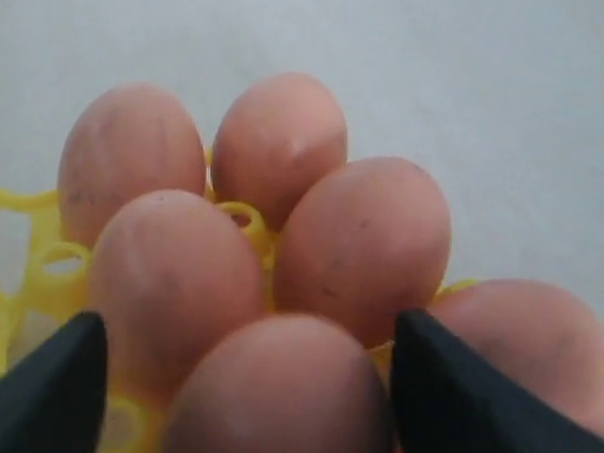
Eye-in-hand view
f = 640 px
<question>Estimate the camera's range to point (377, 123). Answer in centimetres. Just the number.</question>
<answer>29.6</answer>
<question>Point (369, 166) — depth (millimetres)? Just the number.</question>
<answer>164</answer>
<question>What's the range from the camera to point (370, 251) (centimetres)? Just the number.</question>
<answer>15.0</answer>
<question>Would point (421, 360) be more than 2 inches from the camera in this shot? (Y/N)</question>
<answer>Y.</answer>
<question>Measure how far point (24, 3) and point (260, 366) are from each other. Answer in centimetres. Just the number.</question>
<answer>33.6</answer>
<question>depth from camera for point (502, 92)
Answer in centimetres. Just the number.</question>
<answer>32.3</answer>
